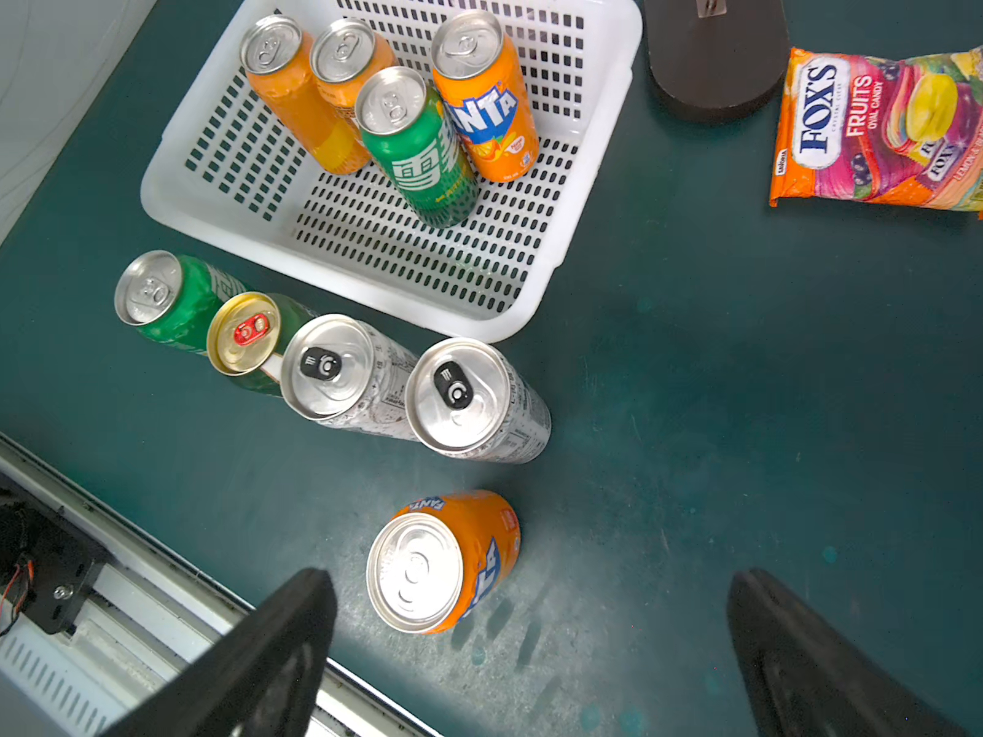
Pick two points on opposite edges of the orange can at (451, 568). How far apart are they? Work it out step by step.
Actual size ≈ 6.3 cm
Edges: (399, 513), (481, 600)
Size in the image = √((481 − 399)² + (600 − 513)²) = 120 px
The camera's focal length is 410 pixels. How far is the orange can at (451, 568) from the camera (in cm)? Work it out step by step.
Distance from the camera = focal length × actual size ÷ size in the image = 410 × 6.3 ÷ 120 = 21.5 cm
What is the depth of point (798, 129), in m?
0.341
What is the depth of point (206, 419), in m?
0.398
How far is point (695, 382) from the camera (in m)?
0.332
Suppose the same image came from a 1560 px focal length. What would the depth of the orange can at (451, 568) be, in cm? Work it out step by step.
Distance from the camera = focal length × actual size ÷ size in the image = 1560 × 6.3 ÷ 120 = 81.9 cm
